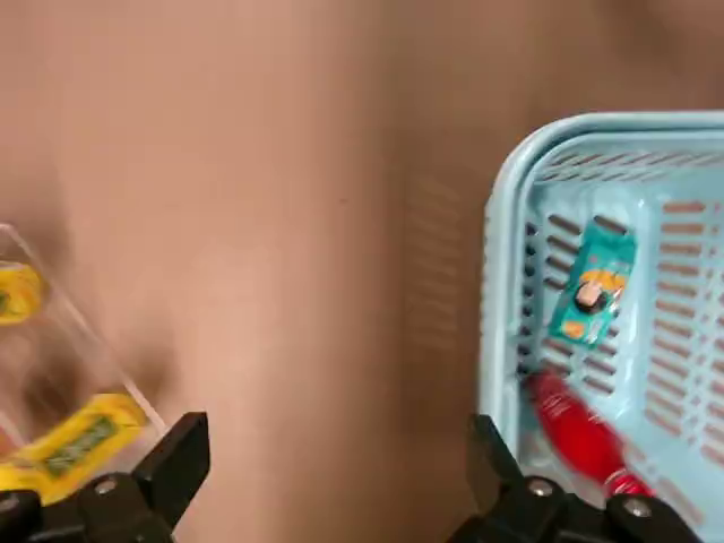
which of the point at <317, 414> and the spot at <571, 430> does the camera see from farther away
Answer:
the point at <317, 414>
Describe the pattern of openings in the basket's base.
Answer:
rows of elongated slots
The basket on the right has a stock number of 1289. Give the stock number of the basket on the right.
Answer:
The basket's stock number is 1289.
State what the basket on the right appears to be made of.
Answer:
plastic
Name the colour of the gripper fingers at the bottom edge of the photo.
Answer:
black
